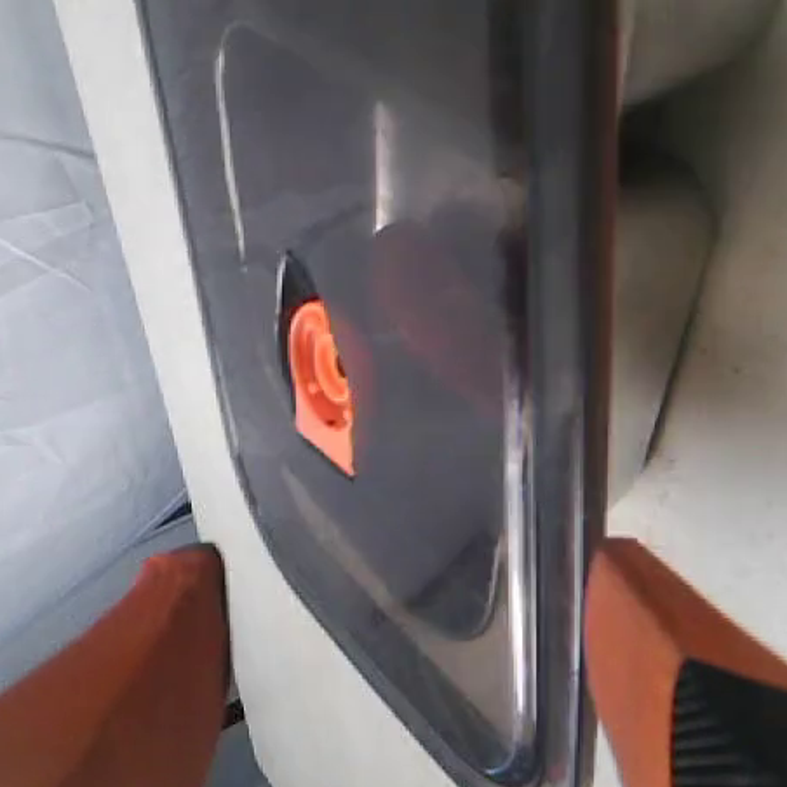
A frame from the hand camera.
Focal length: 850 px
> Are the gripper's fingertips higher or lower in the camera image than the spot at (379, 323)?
lower
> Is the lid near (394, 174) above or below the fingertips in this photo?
above
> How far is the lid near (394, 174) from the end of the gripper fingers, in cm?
roughly 6.8 cm
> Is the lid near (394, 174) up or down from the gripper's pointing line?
up
